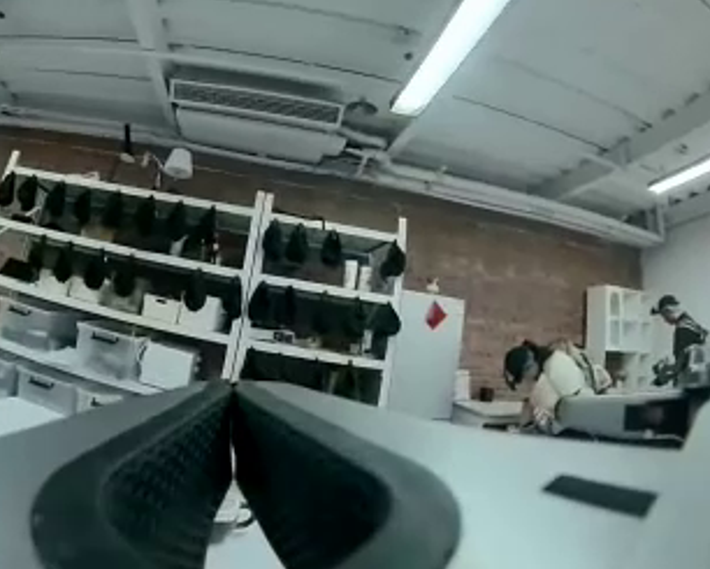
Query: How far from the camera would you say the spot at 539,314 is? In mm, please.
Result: I'd say 4143 mm.
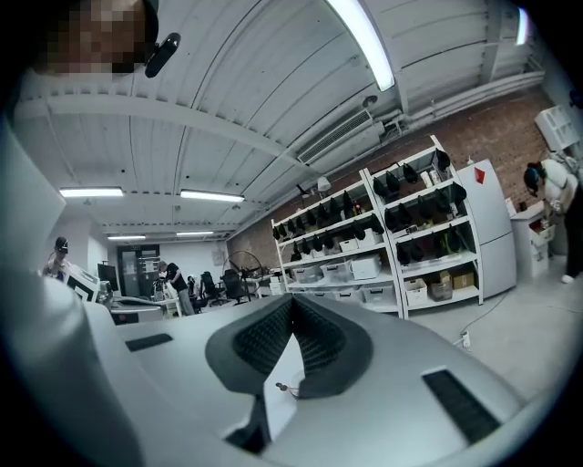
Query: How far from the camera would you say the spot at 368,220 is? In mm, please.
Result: I'd say 1877 mm.
